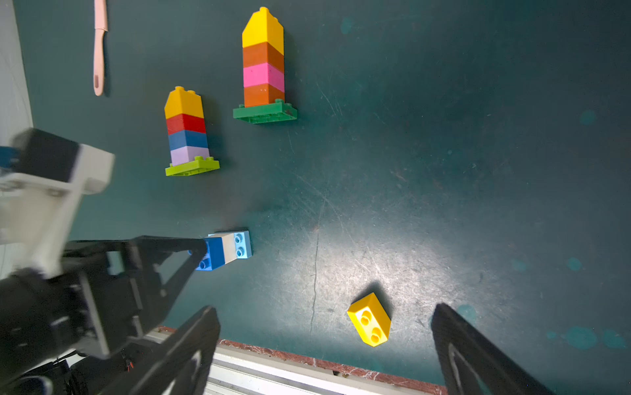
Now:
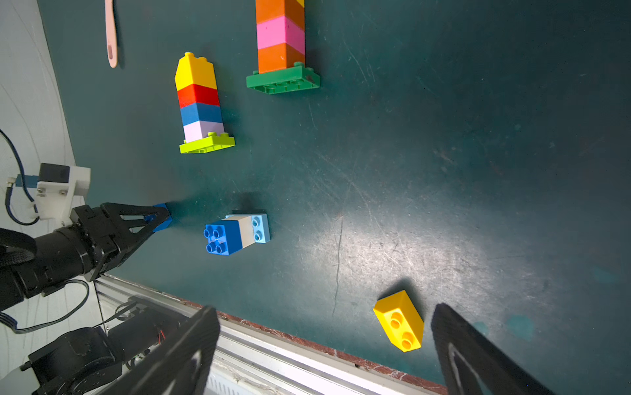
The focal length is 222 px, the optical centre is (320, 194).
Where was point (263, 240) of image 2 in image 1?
[245, 256]
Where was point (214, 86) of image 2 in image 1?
[201, 115]
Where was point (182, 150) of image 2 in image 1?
[168, 173]
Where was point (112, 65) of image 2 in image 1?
[98, 93]
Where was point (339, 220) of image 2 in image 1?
[315, 232]
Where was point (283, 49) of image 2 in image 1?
[266, 88]
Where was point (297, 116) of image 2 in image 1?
[277, 143]
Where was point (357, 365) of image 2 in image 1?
[335, 372]
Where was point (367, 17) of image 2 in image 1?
[334, 66]
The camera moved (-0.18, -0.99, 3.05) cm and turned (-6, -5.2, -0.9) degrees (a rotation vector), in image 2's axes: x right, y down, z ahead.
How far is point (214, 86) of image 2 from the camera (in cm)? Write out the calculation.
Same point in image 1: (201, 115)
Lens distortion: small, but non-square pixels can throw off triangulation
Depth ≈ 27.4 cm
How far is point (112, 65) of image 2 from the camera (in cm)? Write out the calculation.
Same point in image 1: (98, 93)
Lens distortion: small, but non-square pixels can throw off triangulation
Depth ≈ 38.0 cm
